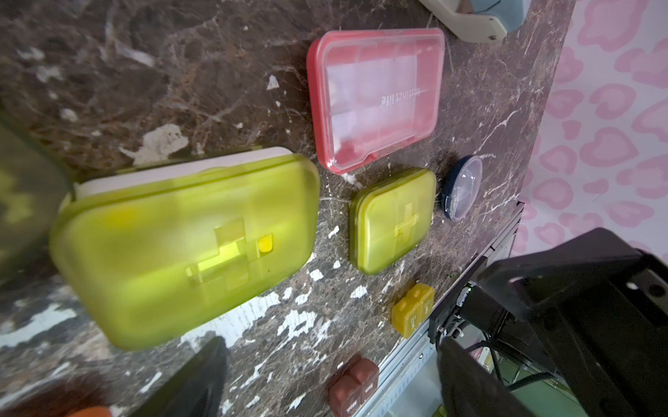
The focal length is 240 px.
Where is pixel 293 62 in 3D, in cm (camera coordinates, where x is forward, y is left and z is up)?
(12.9, 2.1, 7.2)

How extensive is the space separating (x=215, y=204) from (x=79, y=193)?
4.3 centimetres

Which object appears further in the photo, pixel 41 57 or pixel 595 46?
pixel 595 46

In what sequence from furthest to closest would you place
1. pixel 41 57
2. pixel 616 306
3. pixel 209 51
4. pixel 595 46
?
pixel 595 46 → pixel 616 306 → pixel 209 51 → pixel 41 57

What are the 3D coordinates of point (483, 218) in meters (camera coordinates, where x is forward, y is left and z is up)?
(0.435, -0.264, -0.016)

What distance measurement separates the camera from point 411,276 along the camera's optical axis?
308mm

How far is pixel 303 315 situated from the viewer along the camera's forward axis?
0.640 feet

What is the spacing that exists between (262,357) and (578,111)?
0.690 m

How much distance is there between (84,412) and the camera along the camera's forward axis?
0.104 metres

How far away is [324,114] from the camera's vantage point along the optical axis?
129 mm

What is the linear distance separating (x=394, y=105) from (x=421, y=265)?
8.81 inches

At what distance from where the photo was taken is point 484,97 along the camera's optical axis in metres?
0.290

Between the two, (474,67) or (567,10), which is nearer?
(474,67)

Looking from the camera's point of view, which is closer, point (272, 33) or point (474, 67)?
point (272, 33)

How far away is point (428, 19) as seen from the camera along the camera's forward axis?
0.608 ft

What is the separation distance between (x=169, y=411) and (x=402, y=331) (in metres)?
0.277

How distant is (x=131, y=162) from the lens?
0.320 ft

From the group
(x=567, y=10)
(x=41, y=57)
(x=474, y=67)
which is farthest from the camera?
(x=567, y=10)

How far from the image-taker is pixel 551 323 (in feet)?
0.494

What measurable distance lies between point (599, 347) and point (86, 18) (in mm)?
267

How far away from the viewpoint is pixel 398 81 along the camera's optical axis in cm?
15.0

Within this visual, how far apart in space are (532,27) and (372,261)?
1.202 feet

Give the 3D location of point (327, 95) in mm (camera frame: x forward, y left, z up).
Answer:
(125, 3, 54)
